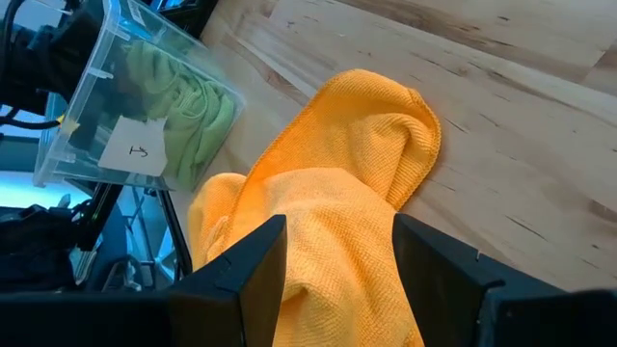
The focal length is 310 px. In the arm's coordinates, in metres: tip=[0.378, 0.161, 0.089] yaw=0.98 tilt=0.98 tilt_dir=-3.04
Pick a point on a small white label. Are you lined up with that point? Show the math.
Small white label: at (137, 153)
Where the gripper would land if it went straight down: (453, 248)
Error right in the image ≈ -0.272 m
Error up in the image ≈ 0.107 m
Image right, in the arm's axes = (cos(yaw), sin(yaw)) = (cos(0.98), sin(0.98)) = (0.557, 0.830)
Image up, in the arm's axes = (-sin(yaw), cos(yaw)) = (-0.830, 0.557)
Move = error right × image right + error up × image up = -0.272 × (0.557, 0.830) + 0.107 × (-0.830, 0.557) = (-0.240, -0.166) m
New position = tip + move = (0.378, 0.161) + (-0.240, -0.166) = (0.138, -0.005) m
Distance to move = √((-0.240)² + (-0.166)²) = 0.292 m
Lined up (within 0.02 m)? 0.292 ≥ 0.02, so no
